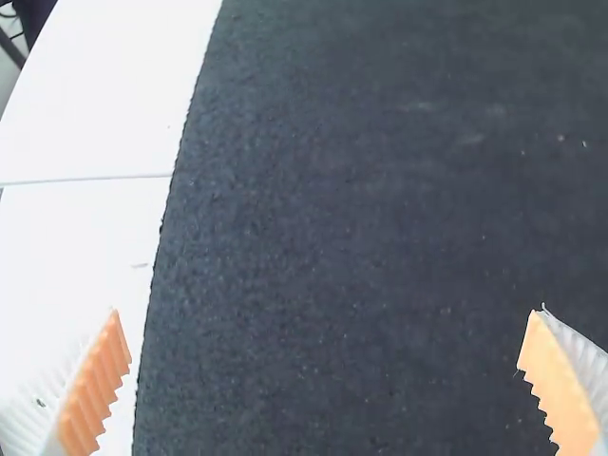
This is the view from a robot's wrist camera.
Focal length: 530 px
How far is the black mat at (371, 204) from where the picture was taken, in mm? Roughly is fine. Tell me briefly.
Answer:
It's about 347 mm away.
